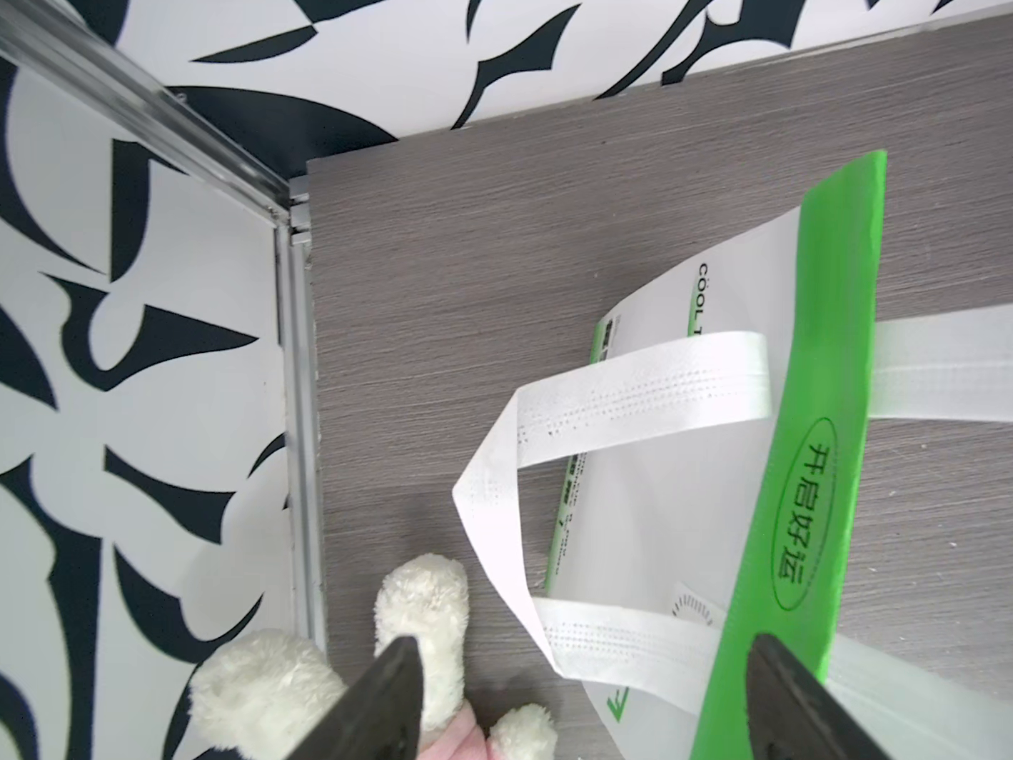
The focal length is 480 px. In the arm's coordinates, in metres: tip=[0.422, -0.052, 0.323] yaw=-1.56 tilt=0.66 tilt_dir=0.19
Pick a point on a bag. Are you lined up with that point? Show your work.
Bag: pixel (834, 426)
Spot straight below the gripper: (627, 527)
Error right in the image ≈ 0.068 m
Error up in the image ≈ 0.047 m
Image right, in the arm's axes = (cos(yaw), sin(yaw)) = (cos(-1.56), sin(-1.56)) = (0.011, -1.000)
Image up, in the arm's axes = (-sin(yaw), cos(yaw)) = (1.000, 0.011)
Move = error right · image right + error up · image up = 0.068 · (0.011, -1.000) + 0.047 · (1.000, 0.011) = (0.048, -0.067) m
New position = tip + move = (0.422, -0.052) + (0.048, -0.067) = (0.470, -0.119) m
Distance to move = √(0.048² + (-0.067)²) = 0.082 m
Lined up (within 0.02 m)? 0.082 ≥ 0.02, so no
